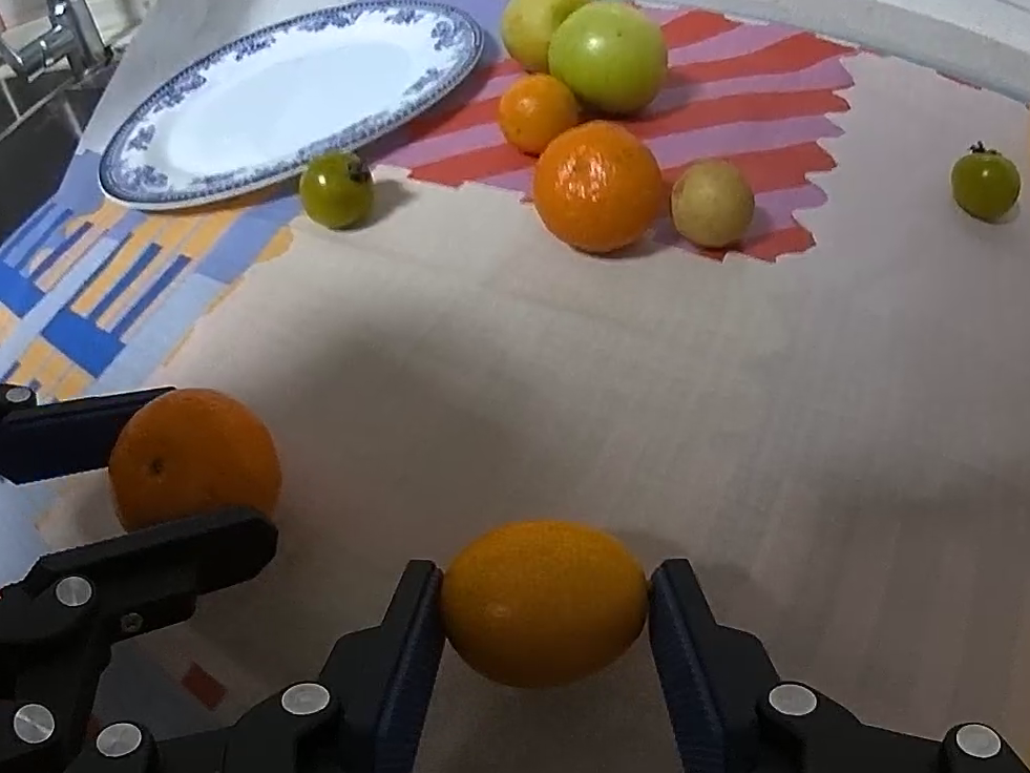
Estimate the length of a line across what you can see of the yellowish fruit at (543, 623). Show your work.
Real span ≈ 2.9 cm
Edge pixels: (543, 521), (543, 686)
Span in pixels = 686 - 521 = 165 px
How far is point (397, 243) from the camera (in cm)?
22.0
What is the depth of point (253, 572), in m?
0.125
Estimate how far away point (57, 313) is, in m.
0.223
